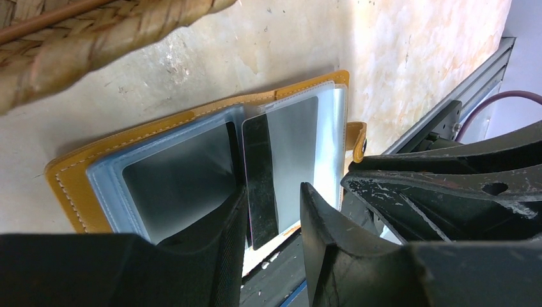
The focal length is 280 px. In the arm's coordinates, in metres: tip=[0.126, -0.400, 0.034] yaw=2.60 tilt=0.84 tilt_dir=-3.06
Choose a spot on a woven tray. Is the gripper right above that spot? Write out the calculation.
Woven tray: at (61, 54)
Going straight down, the gripper lands at: (268, 185)
Offset right in the picture ~ -0.081 m
Offset up in the picture ~ 0.075 m
Picture right, in the arm's axes = (cos(yaw), sin(yaw)) = (cos(2.60), sin(2.60)) = (-0.857, 0.516)
Picture up, in the arm's axes = (-sin(yaw), cos(yaw)) = (-0.516, -0.857)
Move = offset right * picture right + offset up * picture up = -0.081 * (-0.857, 0.516) + 0.075 * (-0.516, -0.857) = (0.031, -0.106) m
Target = tip + move = (0.126, -0.400) + (0.031, -0.106) = (0.157, -0.506) m
Distance to move = sqrt(0.031**2 + (-0.106)**2) = 0.110 m
Lined up (within 0.02 m)? 0.110 >= 0.02, so no
